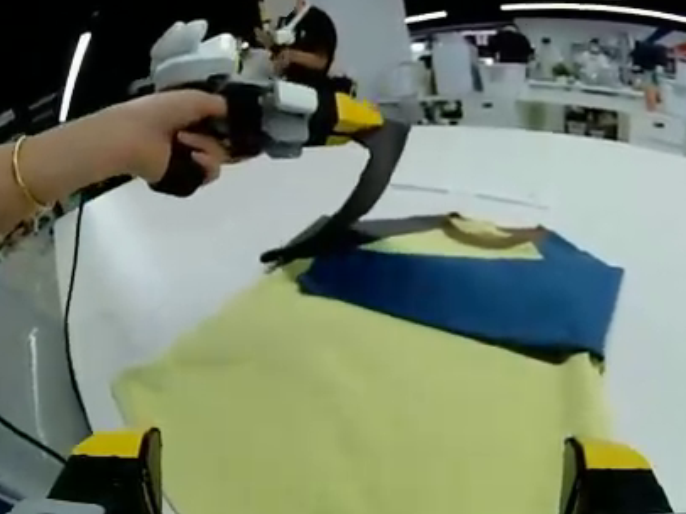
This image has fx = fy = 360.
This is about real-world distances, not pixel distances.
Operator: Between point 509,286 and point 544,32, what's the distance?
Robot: 262.1 inches
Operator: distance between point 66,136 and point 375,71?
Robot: 120.8 inches
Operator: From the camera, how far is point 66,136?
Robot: 6.8 inches
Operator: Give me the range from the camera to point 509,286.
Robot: 11.7 inches
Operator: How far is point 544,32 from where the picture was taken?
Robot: 179.6 inches
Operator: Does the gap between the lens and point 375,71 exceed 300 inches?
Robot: no
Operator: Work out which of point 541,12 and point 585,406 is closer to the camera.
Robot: point 585,406
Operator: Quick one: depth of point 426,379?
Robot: 9.2 inches
